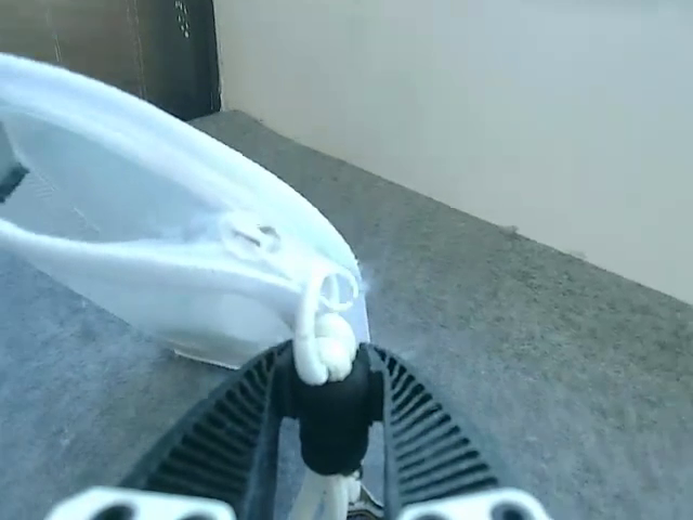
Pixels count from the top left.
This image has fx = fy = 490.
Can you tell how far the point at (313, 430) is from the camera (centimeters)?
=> 11.6 cm
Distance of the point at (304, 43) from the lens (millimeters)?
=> 571 mm
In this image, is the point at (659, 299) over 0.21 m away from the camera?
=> yes
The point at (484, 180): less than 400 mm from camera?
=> no
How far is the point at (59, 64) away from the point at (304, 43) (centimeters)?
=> 28.0 cm
